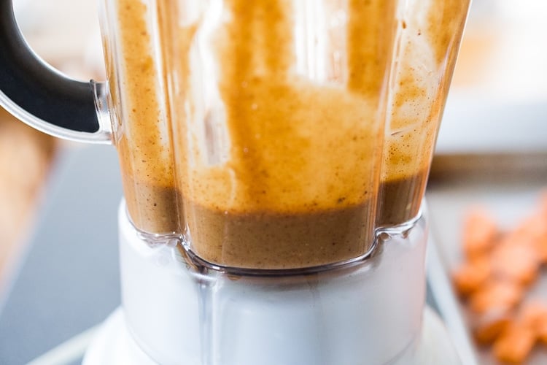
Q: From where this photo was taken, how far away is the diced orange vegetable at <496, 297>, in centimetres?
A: 42.3 cm
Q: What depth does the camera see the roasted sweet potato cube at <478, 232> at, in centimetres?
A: 45.9 cm
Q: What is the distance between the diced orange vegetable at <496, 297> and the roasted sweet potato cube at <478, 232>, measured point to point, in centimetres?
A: 4.6 cm
